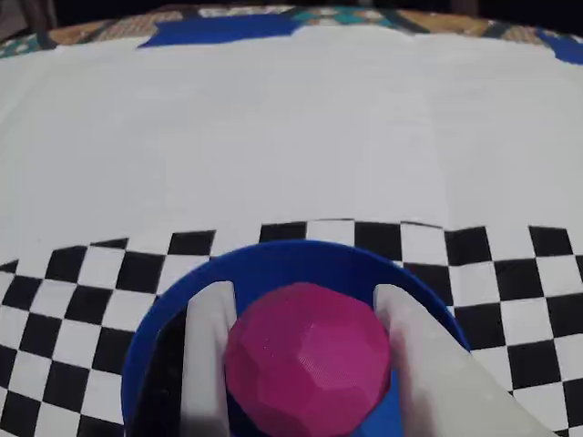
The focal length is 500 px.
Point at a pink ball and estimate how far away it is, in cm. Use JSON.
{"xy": [306, 359], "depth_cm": 8.2}
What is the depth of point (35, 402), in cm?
15.2
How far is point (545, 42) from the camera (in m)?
0.345
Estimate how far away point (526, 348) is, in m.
0.171
